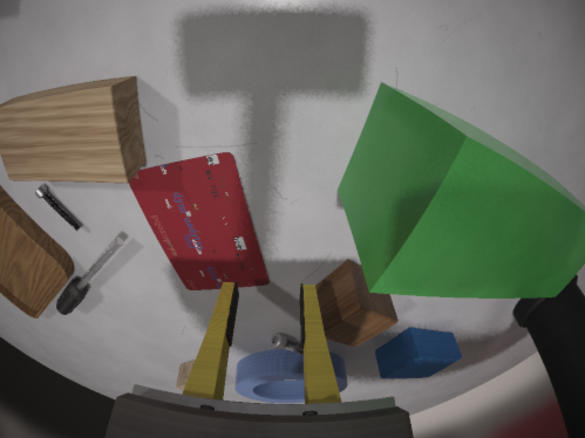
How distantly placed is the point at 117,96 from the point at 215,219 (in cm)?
7.2

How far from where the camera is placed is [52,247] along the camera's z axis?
0.430ft

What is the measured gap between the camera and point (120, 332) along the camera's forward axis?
20.7cm

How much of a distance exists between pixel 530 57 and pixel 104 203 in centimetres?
22.6

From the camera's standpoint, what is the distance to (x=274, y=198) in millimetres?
123

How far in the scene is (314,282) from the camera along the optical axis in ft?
0.53

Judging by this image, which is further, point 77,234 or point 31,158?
point 77,234

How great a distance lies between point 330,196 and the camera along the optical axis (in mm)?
124

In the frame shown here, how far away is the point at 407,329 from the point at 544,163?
0.552 feet

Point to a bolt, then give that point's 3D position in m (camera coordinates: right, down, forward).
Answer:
[283,342], at (-0.007, 0.093, 0.192)

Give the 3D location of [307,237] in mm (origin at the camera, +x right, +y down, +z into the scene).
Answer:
(8, 9, 139)

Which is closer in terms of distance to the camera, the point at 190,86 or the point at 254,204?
the point at 190,86

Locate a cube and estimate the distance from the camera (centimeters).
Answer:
[353, 307], 12.7 centimeters

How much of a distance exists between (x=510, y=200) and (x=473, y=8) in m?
0.08

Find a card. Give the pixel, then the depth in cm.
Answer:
(202, 221), 12.9 cm

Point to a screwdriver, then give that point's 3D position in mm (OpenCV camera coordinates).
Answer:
(79, 288), at (-150, 51, 149)

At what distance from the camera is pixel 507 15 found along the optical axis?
69mm

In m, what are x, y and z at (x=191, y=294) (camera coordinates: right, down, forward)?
(-0.065, 0.050, 0.167)

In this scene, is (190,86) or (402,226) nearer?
(402,226)

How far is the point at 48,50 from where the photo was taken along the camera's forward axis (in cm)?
6.9

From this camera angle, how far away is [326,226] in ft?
0.44

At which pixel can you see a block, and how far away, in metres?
(457,210), 0.060 metres
